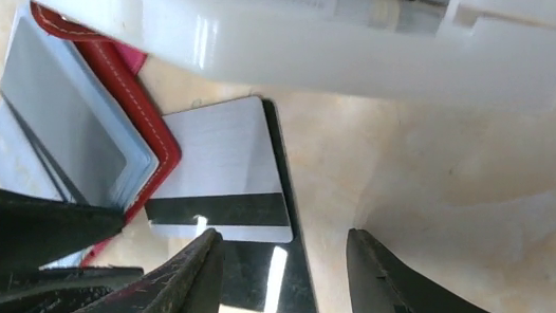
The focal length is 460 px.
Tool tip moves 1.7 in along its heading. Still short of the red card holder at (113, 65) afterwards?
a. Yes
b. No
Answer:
a
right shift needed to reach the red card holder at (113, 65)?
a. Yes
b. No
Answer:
b
